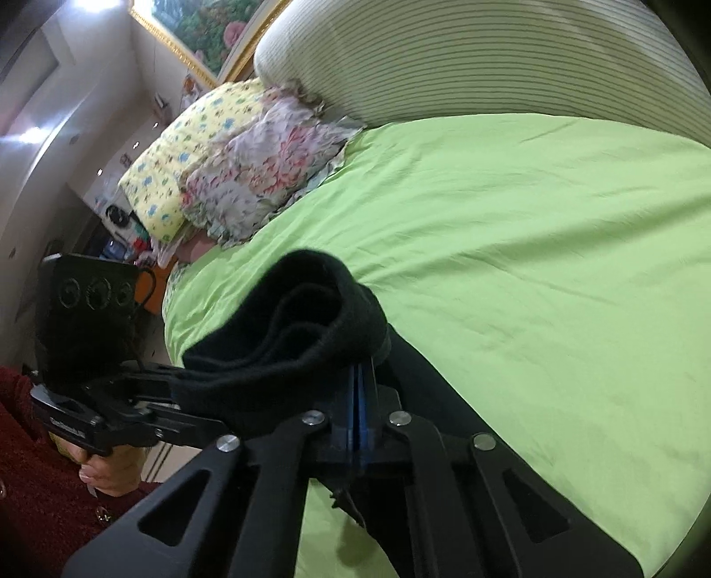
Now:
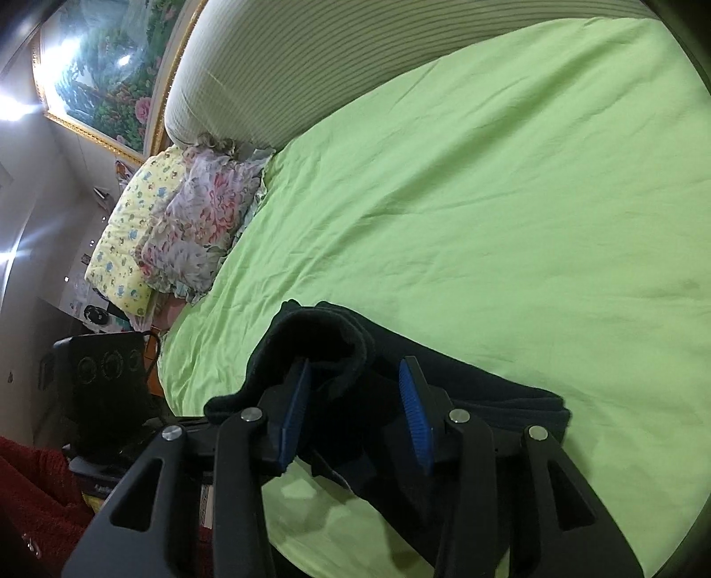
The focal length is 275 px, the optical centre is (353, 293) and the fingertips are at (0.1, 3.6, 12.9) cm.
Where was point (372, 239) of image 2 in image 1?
[461, 280]
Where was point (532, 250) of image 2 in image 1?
[609, 370]
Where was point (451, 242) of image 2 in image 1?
[541, 325]
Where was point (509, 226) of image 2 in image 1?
[598, 337]
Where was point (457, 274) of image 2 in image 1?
[537, 361]
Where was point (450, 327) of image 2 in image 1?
[514, 411]
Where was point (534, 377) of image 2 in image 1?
[562, 484]
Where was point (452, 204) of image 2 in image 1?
[554, 285]
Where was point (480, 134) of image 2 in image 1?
[604, 228]
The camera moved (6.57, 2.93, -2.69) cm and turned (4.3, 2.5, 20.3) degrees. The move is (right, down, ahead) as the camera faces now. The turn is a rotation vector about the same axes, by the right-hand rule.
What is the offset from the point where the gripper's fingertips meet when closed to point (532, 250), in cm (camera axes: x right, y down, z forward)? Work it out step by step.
Same point in image 1: (609, 370)
Lens distortion: too large to triangulate
Estimated depth ≈ 16.1 cm
Right of the camera ≈ 12.6 cm
Down from the camera ≈ -3.0 cm
Offset = (right, down, depth) - fingertips = (12.6, -3.0, 16.1) - (0.1, 3.6, 12.9) = (12.5, -6.6, 3.2) cm
Would closing now pinch that exact spot? no
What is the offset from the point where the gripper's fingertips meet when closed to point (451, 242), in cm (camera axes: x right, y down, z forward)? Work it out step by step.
Same point in image 1: (541, 325)
Lens distortion: too large to triangulate
Estimated depth ≈ 21.2 cm
Right of the camera ≈ 8.1 cm
Down from the camera ≈ -4.2 cm
Offset = (right, down, depth) - fingertips = (8.1, -4.2, 21.2) - (0.1, 3.6, 12.9) = (8.0, -7.8, 8.3) cm
Would closing now pinch that exact spot? no
